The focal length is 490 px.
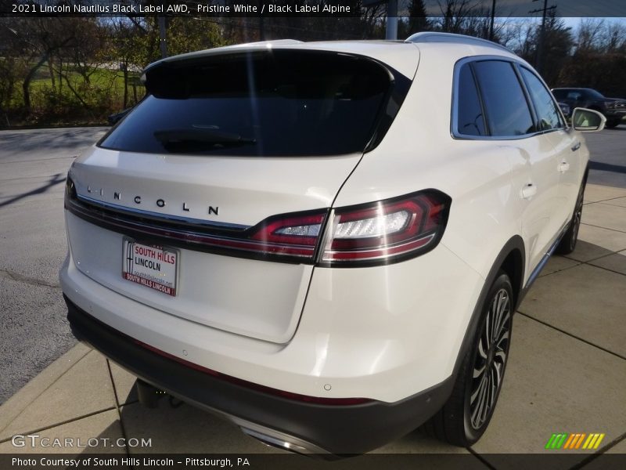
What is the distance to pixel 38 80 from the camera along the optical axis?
26297mm

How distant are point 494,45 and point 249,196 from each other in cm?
209

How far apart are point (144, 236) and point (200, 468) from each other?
1113mm

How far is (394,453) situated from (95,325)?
1.43m

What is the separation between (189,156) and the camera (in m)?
1.80

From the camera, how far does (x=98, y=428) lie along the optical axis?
8.02 feet

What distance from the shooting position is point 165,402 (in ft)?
8.64

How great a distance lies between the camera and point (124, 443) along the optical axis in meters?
2.33

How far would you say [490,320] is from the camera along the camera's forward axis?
2178 mm

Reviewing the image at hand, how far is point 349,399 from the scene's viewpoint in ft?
5.12

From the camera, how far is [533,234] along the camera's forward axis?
267 centimetres

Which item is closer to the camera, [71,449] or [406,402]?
[406,402]

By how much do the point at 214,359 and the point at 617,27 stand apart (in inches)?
2685

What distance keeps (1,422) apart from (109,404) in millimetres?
511

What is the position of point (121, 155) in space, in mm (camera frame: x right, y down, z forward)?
(-789, -328, 2039)

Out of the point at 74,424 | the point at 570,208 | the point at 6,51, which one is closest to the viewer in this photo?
the point at 74,424

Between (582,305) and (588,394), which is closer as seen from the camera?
(588,394)

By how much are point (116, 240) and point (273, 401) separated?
0.91 metres

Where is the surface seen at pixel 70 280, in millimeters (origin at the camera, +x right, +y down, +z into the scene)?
(-1097, 207, 2238)

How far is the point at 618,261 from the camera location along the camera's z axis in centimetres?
477

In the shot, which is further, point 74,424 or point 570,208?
point 570,208

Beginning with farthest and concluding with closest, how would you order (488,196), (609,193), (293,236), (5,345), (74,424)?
(609,193) > (5,345) > (74,424) > (488,196) > (293,236)

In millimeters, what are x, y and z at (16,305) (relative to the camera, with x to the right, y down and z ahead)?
(-2287, 541, 3816)
